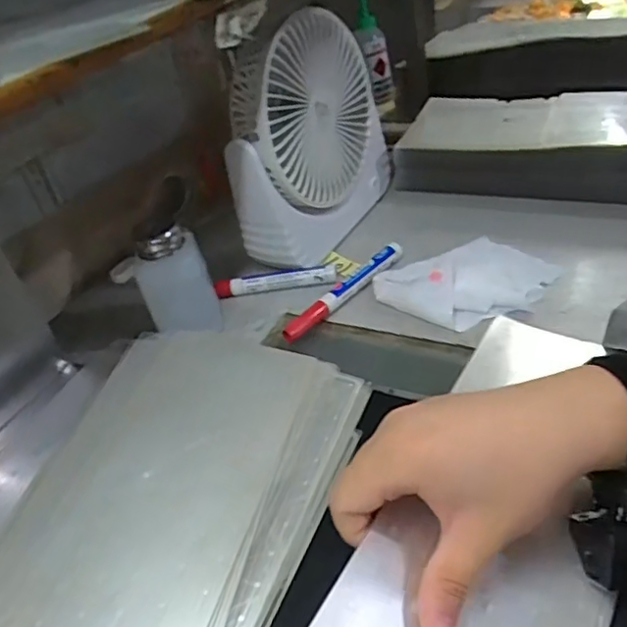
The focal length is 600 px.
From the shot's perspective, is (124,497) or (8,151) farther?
(124,497)

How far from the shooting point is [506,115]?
0.623 metres

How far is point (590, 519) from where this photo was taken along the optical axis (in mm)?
284

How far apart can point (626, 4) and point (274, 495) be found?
1354mm

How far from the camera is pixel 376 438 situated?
291 millimetres

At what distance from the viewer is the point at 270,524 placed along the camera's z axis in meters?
0.341

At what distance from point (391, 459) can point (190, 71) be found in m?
0.268

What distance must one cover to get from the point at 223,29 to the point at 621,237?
1.227ft

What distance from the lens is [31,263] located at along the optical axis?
2.122 feet

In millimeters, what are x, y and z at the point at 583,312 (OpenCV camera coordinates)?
(207, -1, 454)

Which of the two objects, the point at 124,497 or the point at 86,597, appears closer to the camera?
the point at 86,597

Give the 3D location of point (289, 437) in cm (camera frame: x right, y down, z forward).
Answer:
(-1.5, 8.1, 39.1)

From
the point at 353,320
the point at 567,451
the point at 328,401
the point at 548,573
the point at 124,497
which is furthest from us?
the point at 353,320

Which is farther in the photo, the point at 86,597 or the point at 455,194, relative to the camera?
the point at 455,194

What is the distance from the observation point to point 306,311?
0.507m

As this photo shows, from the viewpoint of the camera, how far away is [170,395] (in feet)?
1.342

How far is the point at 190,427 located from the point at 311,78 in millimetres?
318

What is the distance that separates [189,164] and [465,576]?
599 millimetres

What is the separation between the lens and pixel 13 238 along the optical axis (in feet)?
2.041

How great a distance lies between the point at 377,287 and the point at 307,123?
15.8 cm

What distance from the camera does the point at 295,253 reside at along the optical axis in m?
0.548

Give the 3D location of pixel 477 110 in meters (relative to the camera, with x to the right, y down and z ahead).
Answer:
(0.179, -0.221, 0.651)

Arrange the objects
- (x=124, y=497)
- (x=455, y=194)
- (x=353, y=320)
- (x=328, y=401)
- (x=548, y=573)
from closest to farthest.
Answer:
(x=548, y=573) < (x=124, y=497) < (x=328, y=401) < (x=353, y=320) < (x=455, y=194)
